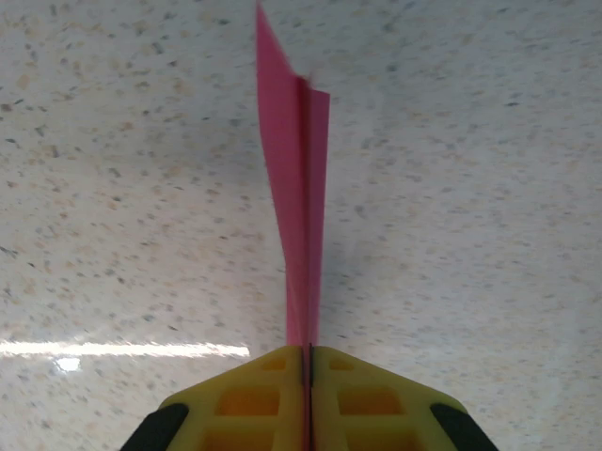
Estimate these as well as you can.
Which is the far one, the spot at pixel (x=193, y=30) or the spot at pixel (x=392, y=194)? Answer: The spot at pixel (x=392, y=194).
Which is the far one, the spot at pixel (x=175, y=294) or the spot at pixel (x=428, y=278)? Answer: The spot at pixel (x=428, y=278).
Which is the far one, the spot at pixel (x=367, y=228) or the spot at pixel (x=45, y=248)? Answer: The spot at pixel (x=367, y=228).
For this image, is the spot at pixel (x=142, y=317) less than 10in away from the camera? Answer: Yes.
